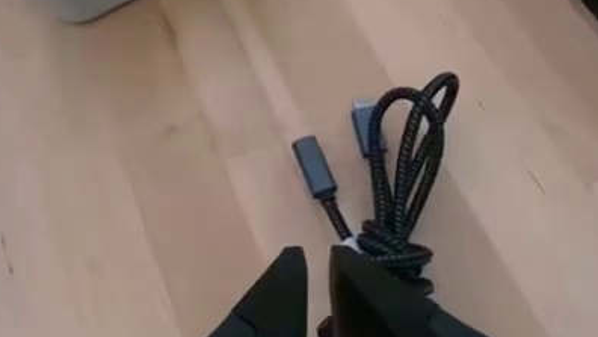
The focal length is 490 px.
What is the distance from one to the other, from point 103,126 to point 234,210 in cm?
8.9

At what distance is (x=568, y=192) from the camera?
214 mm

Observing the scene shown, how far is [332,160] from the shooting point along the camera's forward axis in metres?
0.234

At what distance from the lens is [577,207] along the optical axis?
0.211 metres

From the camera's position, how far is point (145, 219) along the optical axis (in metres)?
0.237

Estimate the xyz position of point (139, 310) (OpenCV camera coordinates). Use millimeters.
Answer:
(-74, 66, 222)

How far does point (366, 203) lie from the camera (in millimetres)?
224

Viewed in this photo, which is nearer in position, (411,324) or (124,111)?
(411,324)

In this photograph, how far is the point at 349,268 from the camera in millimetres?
93

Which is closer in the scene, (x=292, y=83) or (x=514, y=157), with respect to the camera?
(x=514, y=157)

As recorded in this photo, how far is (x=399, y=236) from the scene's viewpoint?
0.193 meters

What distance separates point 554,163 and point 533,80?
4.1 cm

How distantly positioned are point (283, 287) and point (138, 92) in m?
0.209

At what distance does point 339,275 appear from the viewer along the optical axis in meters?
0.096

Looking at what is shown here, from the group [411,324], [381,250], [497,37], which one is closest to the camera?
[411,324]

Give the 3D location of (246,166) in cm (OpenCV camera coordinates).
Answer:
(-2.6, -0.1, 23.9)
